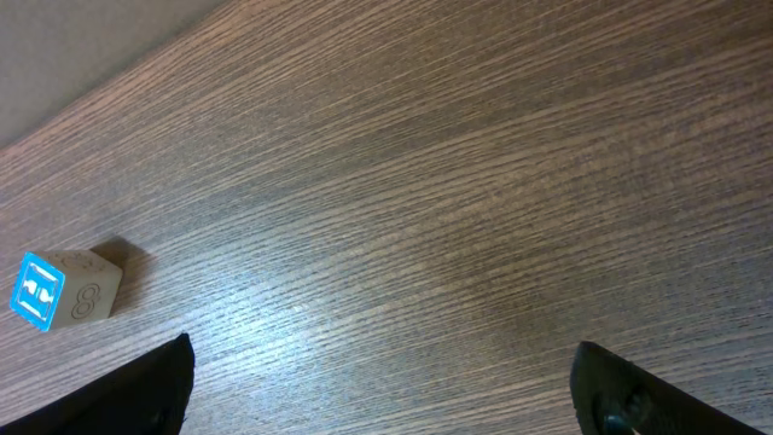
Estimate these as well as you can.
You're trying to reach the cube. Move left or right?
Left.
